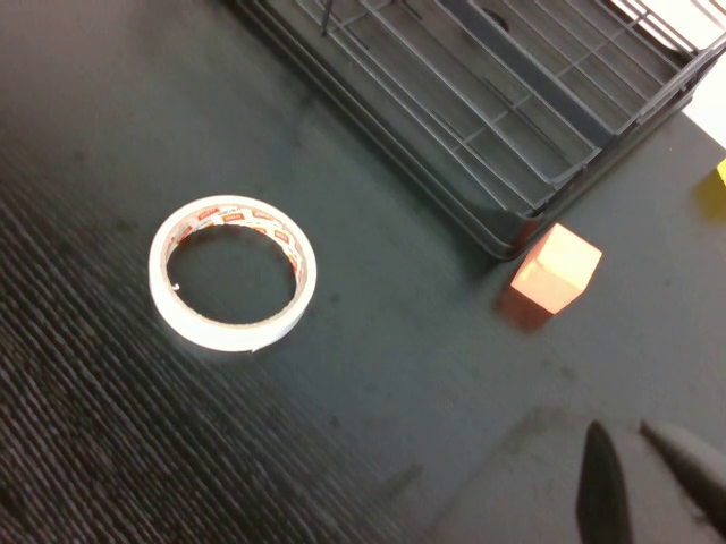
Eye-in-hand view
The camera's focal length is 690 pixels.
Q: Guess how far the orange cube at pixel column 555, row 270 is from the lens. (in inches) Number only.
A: 17.2
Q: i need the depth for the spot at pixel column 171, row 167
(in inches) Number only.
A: 17.0
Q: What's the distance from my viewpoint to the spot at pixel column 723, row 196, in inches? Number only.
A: 22.5
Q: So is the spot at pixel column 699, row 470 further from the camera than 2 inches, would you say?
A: Yes
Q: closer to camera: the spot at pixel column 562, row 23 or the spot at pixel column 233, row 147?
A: spot at pixel column 233, row 147
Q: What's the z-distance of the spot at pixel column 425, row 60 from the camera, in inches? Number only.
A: 20.8
